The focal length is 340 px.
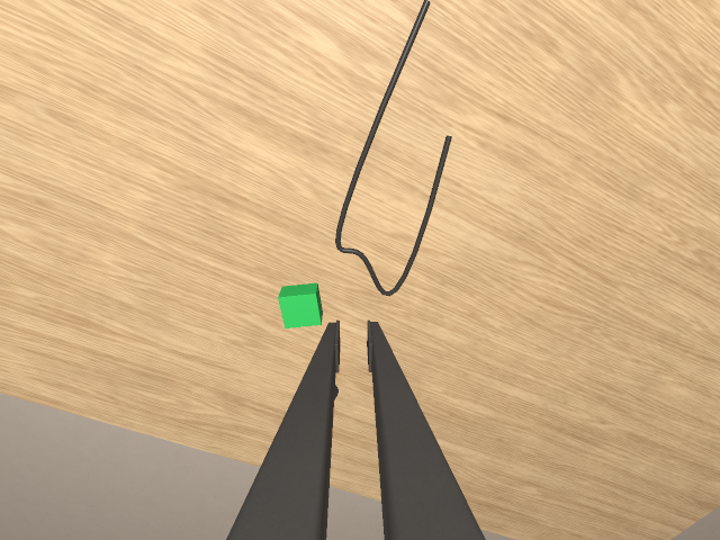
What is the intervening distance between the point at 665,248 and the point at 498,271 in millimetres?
201

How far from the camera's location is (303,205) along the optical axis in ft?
1.248

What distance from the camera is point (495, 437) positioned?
0.548 metres

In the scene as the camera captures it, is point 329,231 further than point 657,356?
No

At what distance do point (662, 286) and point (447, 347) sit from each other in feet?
0.925

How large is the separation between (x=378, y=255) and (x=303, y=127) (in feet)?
0.532

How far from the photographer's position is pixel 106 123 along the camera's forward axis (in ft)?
1.114

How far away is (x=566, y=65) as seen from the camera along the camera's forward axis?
1.086 ft

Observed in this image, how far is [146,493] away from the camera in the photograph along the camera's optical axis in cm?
186.1

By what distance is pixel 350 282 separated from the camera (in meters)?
0.423

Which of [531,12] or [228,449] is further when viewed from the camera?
[228,449]

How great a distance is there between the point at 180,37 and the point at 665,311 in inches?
25.33

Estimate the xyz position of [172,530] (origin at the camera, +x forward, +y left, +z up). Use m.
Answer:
(2.010, 1.097, -1.525)

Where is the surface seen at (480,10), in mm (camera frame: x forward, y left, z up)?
(310, -109, 234)

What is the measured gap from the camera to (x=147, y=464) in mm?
1764

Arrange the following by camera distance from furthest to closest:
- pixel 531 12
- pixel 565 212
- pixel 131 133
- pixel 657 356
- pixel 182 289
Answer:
pixel 657 356, pixel 182 289, pixel 565 212, pixel 131 133, pixel 531 12

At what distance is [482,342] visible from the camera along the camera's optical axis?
46.8 centimetres
